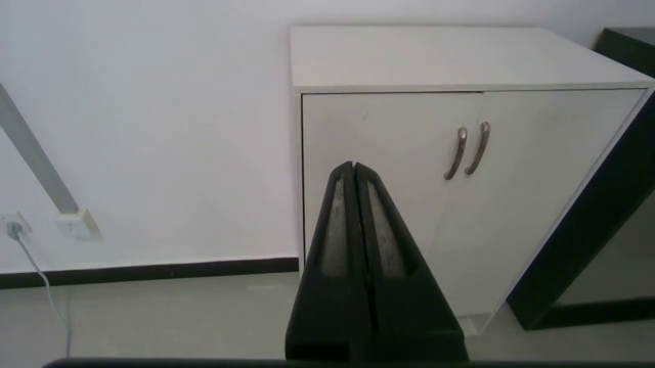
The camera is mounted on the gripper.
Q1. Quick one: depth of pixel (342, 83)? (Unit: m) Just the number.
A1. 0.388

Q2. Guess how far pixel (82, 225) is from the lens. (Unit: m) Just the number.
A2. 0.815

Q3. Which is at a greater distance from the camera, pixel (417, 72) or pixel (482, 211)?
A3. pixel (482, 211)

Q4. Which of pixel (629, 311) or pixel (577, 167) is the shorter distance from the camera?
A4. pixel (577, 167)

